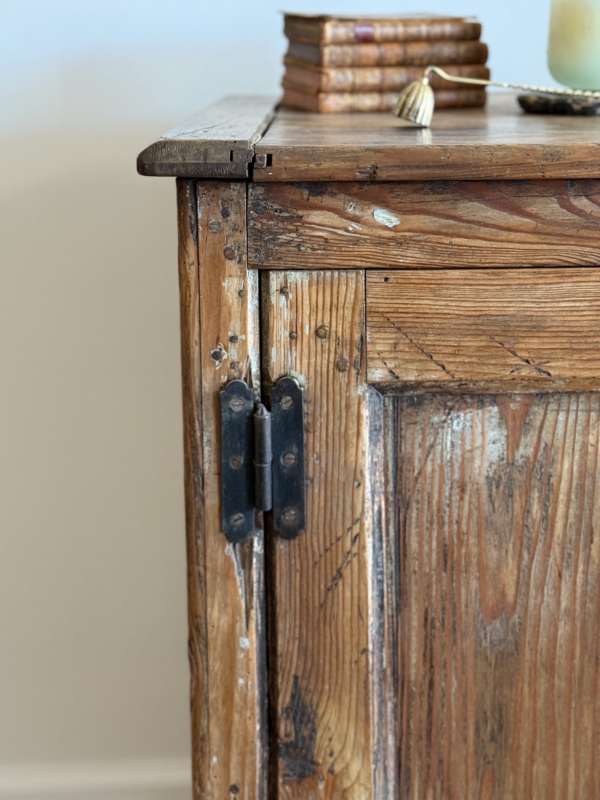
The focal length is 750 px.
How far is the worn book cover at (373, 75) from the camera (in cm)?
78.8
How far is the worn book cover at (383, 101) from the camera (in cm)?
79.1
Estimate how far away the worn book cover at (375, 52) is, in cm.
79.1
